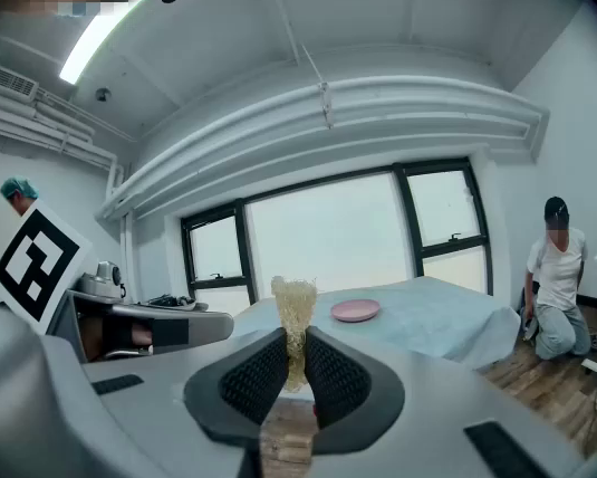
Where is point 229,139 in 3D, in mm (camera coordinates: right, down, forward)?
(-507, -740, 1095)

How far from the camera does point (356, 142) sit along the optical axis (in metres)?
1.314

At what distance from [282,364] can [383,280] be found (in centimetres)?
167.4

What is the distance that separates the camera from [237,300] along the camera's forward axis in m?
1.774

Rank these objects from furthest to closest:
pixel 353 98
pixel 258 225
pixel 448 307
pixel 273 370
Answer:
pixel 258 225
pixel 353 98
pixel 448 307
pixel 273 370

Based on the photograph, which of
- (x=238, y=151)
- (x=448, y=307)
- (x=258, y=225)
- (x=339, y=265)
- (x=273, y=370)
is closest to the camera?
(x=273, y=370)

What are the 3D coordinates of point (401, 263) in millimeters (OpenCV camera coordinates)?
(998, 228, 1482)

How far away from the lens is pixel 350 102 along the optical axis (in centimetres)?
95.6

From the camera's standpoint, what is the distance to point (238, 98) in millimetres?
1281

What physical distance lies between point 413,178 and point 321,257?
1240 millimetres

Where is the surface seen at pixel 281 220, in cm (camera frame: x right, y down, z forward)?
(-17.7, -19.6, 177.3)

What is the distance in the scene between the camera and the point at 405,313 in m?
0.637

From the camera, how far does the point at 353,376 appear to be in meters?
0.058

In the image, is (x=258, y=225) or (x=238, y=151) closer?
(x=238, y=151)

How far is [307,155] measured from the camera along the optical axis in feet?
4.583

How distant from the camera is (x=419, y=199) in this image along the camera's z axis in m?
1.448

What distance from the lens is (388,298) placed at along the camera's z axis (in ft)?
2.808

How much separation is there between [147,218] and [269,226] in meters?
1.696

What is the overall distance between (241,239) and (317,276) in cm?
88.8

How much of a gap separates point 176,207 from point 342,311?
198.1 centimetres

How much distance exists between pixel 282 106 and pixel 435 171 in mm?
1589

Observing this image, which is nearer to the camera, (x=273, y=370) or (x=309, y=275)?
(x=273, y=370)
